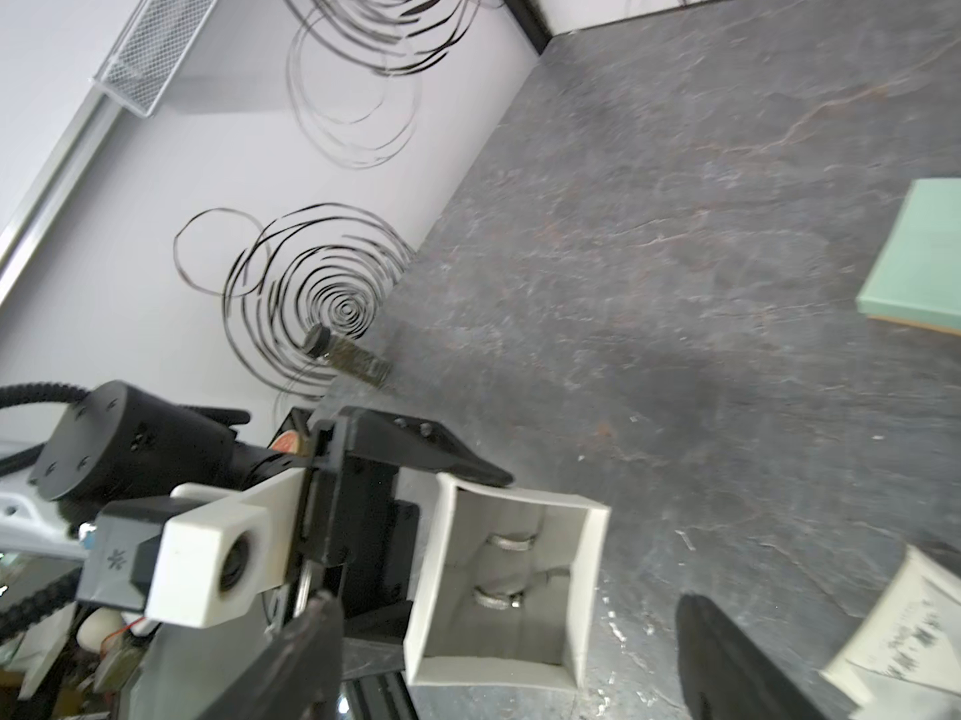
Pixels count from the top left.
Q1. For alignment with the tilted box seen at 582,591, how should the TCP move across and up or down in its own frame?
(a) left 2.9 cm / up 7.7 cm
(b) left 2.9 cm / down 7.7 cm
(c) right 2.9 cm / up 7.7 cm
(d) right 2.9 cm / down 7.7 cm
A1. d

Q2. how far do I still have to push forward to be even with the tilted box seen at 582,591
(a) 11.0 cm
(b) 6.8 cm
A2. b

